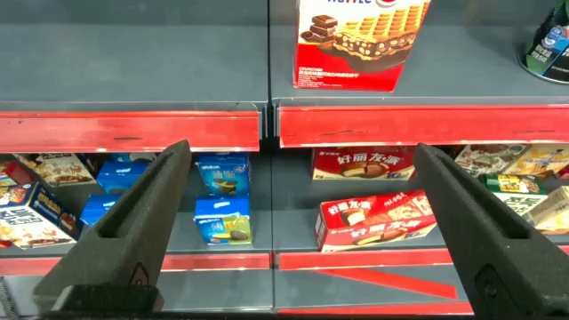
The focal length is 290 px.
the dark packet at x=549, y=40 vs pixel x=276, y=207 closest: the dark packet at x=549, y=40
pixel x=79, y=38 depth estimate: 33.8 cm
pixel x=459, y=205-pixel x=116, y=99 closer to camera: pixel x=459, y=205
pixel x=404, y=124 depth (from camera): 28.6 cm
